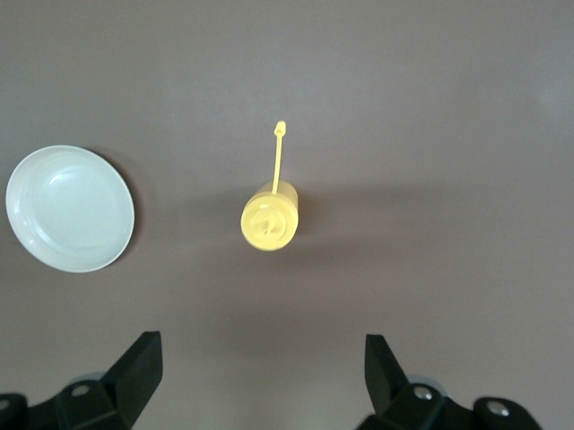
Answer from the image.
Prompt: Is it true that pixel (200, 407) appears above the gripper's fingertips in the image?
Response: No

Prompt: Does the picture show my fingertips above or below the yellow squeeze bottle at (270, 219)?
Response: Below

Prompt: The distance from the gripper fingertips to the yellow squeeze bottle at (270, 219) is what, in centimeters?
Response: Roughly 22.0 cm

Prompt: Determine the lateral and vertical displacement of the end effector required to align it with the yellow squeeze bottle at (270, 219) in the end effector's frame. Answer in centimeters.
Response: 0.8 cm left, 3.2 cm up

